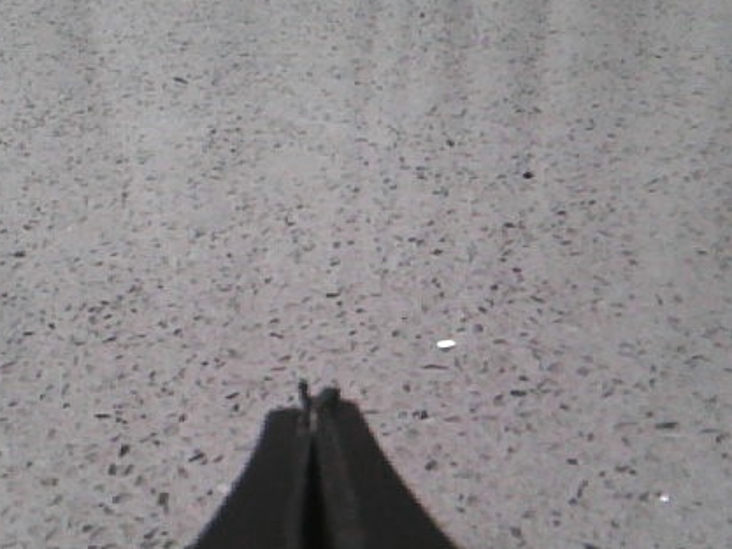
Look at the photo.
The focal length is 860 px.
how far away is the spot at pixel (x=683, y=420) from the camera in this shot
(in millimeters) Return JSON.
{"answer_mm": 176}

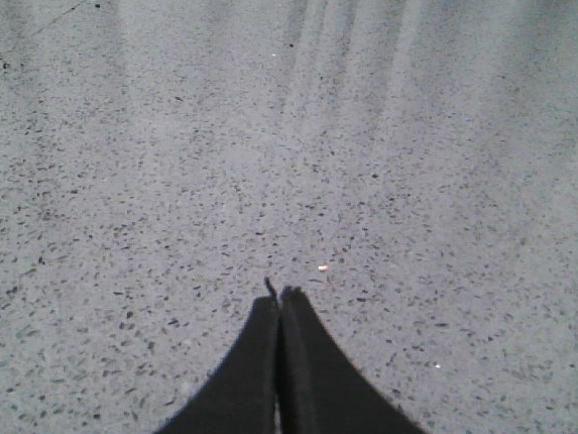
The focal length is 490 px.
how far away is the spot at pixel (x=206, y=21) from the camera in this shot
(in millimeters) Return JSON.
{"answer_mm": 404}

